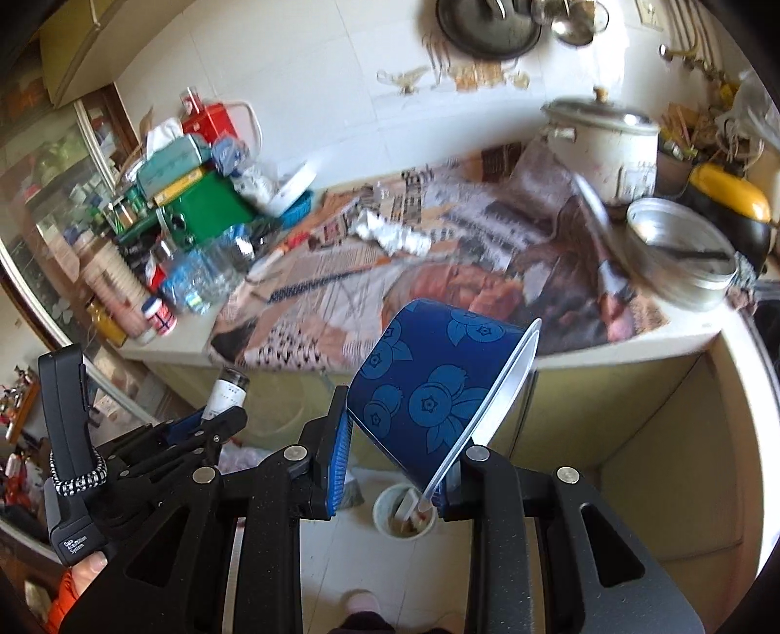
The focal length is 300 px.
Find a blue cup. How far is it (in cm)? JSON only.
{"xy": [429, 386], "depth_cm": 9.1}
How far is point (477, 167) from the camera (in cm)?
63.2
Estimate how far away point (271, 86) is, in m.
0.548
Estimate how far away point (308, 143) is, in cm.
66.9
